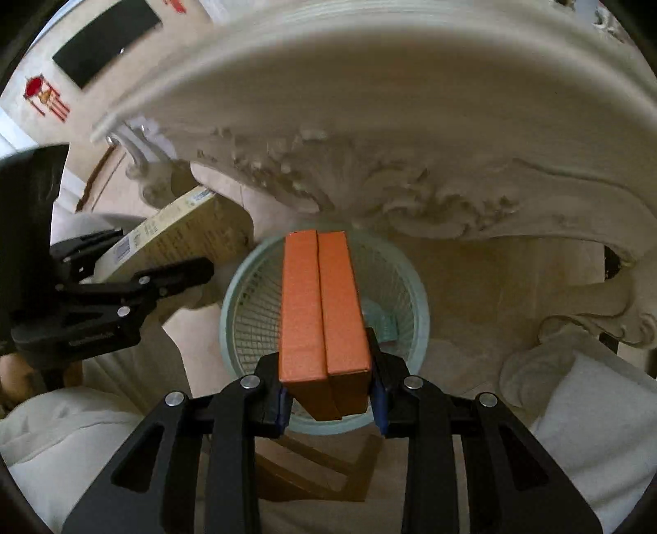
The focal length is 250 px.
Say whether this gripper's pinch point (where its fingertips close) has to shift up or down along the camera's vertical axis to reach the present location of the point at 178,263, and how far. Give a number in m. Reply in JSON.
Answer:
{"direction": "up", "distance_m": 0.041}

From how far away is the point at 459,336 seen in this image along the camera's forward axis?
42.8 centimetres

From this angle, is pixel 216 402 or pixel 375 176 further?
pixel 375 176

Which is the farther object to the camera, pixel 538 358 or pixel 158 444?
pixel 538 358

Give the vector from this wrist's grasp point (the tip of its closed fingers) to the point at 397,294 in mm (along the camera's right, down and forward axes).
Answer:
(84, -6, 190)

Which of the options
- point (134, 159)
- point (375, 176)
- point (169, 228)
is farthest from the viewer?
point (134, 159)

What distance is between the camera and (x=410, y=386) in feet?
0.239

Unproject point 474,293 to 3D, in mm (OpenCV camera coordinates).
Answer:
(283, 45, 443)

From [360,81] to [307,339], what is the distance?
0.354 ft

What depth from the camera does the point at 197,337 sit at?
0.601m

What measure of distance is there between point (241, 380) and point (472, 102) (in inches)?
5.60

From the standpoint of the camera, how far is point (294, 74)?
0.302 feet

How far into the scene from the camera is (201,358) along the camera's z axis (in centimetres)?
58.1

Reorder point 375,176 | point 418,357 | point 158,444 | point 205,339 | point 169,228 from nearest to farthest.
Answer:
point 158,444 → point 169,228 → point 375,176 → point 418,357 → point 205,339

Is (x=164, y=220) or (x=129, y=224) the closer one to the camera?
(x=164, y=220)

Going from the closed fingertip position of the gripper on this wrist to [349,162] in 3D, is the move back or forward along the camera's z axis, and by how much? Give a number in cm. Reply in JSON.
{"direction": "forward", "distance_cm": 2.8}

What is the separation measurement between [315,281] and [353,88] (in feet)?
0.292

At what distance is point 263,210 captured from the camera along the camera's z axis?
66.7cm

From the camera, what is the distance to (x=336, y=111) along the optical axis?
11.4 centimetres

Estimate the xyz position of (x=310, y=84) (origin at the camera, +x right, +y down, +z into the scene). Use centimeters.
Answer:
(-1.0, -9.0, 9.7)

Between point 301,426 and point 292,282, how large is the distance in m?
0.221

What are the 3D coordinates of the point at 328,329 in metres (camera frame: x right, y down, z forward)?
(-0.001, 0.020, 0.083)

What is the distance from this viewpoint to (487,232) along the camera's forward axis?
0.178m

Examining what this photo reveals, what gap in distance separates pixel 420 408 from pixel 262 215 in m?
0.666

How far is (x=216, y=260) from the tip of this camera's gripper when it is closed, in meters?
0.093

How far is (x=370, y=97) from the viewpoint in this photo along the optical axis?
96 millimetres

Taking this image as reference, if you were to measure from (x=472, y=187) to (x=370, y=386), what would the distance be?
0.136 m
